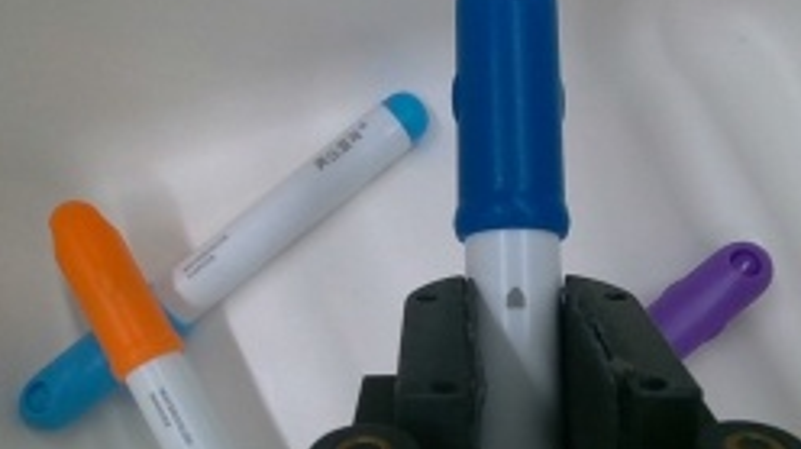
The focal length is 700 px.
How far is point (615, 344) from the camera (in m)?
0.09
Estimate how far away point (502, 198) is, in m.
0.10
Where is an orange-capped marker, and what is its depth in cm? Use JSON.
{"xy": [140, 340], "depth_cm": 16.9}
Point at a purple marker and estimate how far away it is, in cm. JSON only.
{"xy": [708, 295], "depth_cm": 18.9}
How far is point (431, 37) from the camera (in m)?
0.19
